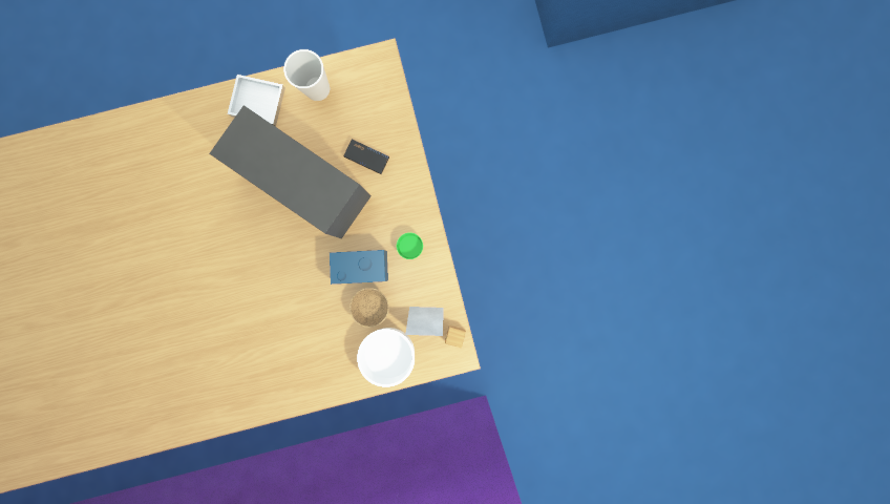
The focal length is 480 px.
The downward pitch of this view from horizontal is 88°.
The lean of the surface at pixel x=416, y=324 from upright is 28°.
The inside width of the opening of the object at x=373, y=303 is 3 inches.
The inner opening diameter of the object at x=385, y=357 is 4 inches.
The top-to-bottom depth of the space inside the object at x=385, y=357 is 2 inches.
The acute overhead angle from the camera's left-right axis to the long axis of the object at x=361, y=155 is 25°.
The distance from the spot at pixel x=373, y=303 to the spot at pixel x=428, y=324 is 5 inches.
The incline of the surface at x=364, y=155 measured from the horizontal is 0°.
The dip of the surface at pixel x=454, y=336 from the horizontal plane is 0°.
